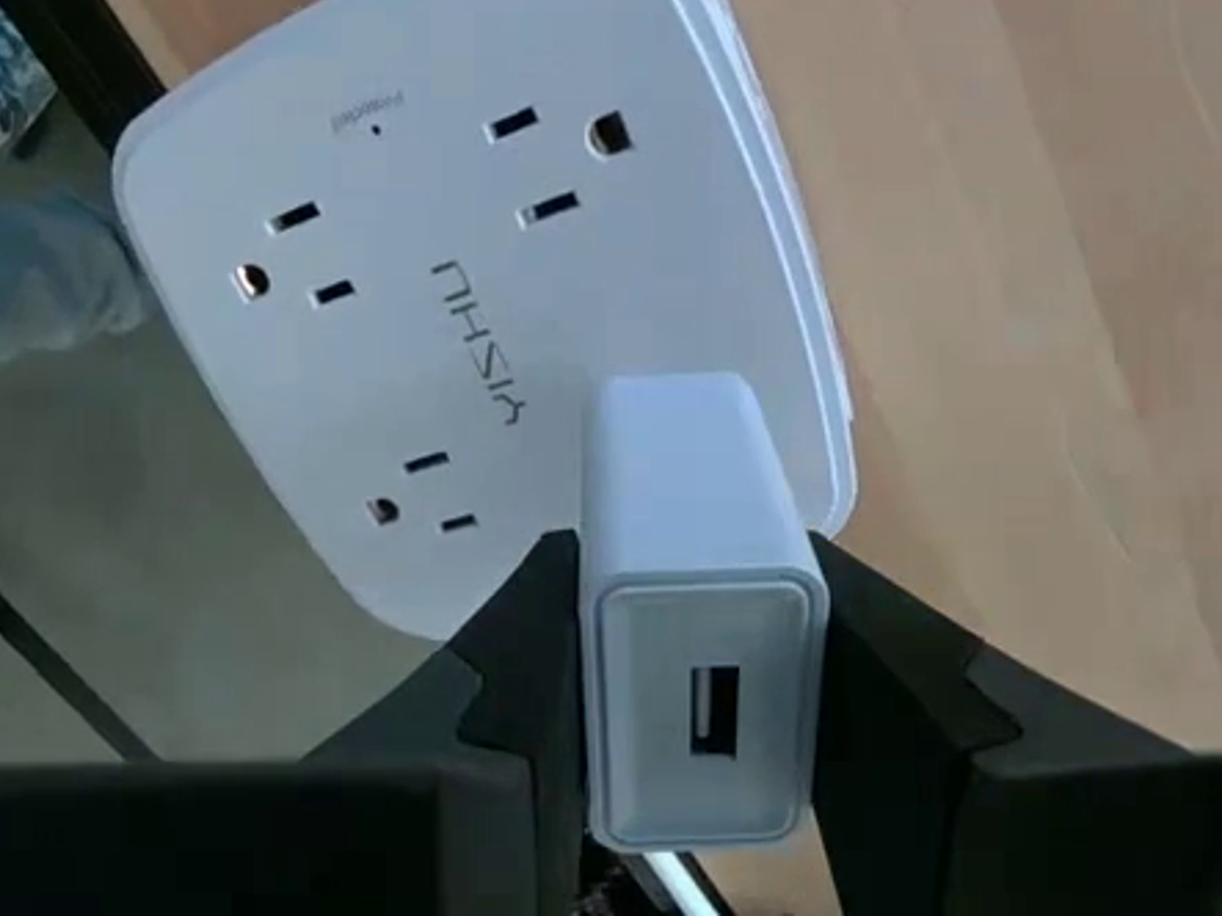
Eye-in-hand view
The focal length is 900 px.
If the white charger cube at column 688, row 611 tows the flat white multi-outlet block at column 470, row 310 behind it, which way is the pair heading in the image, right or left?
right

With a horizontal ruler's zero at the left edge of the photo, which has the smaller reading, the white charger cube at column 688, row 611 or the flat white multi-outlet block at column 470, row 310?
the flat white multi-outlet block

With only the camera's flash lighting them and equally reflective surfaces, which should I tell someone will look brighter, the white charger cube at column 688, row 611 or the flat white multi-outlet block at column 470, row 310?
the white charger cube

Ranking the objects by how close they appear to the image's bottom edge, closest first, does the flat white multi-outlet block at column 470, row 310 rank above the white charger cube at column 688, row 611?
no

